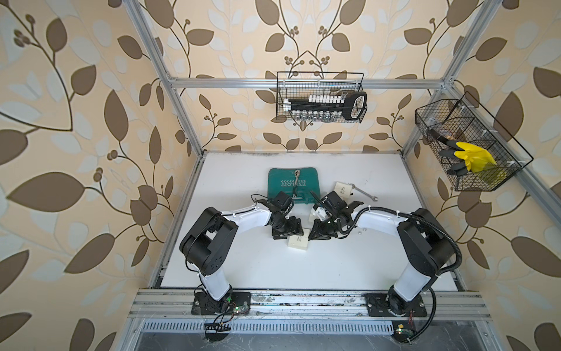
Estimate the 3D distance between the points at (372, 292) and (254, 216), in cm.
53.3
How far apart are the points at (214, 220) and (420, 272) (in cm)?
50.2
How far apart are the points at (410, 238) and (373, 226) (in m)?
0.131
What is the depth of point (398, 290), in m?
0.636
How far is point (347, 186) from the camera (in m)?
1.056
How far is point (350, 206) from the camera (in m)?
0.692
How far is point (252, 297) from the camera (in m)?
0.769
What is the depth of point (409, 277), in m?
0.569
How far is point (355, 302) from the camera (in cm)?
75.9
